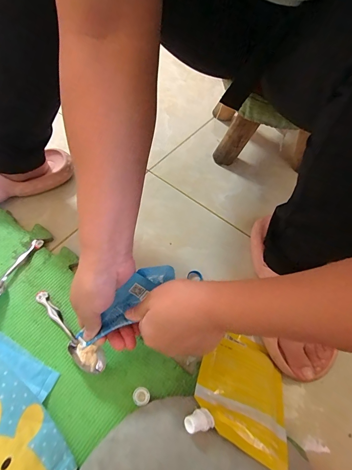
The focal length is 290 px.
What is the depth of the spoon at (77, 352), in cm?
38.6
